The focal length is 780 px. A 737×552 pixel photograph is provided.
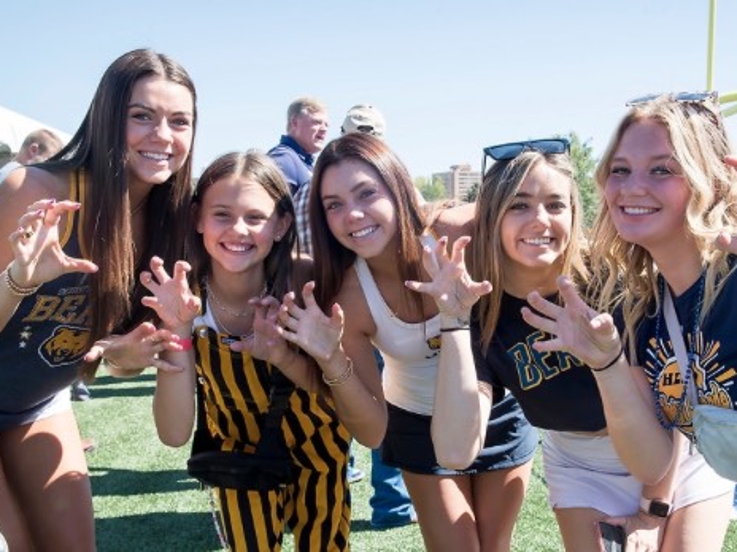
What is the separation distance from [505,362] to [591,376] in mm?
306

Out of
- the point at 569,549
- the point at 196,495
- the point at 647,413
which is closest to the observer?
the point at 647,413

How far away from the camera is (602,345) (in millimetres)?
2271

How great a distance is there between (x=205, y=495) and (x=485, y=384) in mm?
2776

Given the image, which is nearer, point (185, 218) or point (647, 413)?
point (647, 413)

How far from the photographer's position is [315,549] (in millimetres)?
2917

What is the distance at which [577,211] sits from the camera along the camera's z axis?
9.52 ft

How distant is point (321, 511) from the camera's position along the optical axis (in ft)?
9.64

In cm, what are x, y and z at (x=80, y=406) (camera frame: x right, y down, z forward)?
(-268, 122, 740)

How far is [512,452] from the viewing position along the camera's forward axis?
3175 millimetres

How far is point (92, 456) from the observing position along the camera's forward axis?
578 cm

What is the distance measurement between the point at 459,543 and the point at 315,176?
1512 millimetres

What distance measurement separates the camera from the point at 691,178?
7.13ft

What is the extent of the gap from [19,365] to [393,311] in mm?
1295

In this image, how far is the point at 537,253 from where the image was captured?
2766 mm

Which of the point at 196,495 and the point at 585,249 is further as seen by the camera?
the point at 196,495

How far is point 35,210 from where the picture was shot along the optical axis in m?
2.24

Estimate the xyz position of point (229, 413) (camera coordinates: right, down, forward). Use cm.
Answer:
(-51, 50, 289)

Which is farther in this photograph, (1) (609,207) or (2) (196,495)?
(2) (196,495)

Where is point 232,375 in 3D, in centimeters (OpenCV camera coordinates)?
(-49, 36, 284)

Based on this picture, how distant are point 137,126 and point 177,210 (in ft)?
1.13

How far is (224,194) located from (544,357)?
4.21 ft

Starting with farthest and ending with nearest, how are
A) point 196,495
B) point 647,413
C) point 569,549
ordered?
point 196,495 → point 569,549 → point 647,413
